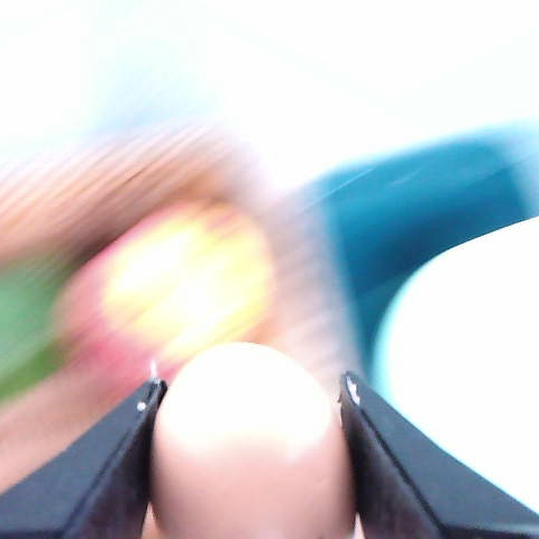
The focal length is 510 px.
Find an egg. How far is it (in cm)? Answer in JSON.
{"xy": [250, 449], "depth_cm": 9.2}
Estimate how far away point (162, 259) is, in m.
0.211
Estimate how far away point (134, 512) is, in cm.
10.2
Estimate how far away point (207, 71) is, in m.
0.318
